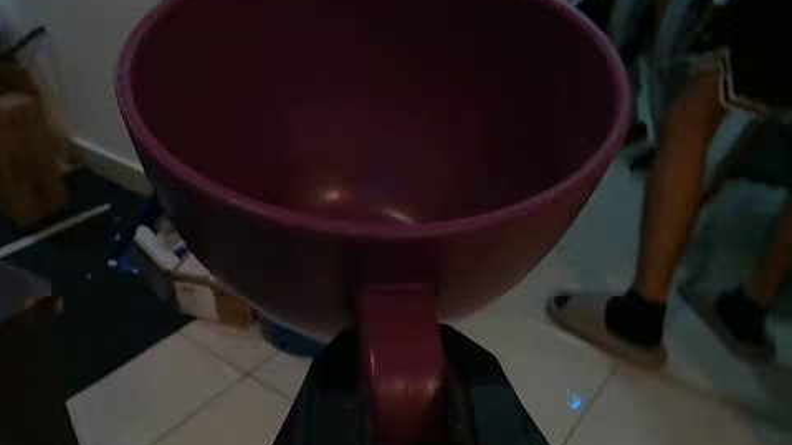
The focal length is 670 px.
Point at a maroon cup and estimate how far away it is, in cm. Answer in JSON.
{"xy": [372, 136], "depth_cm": 17.4}
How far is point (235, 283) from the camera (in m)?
0.11
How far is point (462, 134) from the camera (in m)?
0.16
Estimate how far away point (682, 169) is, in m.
1.29
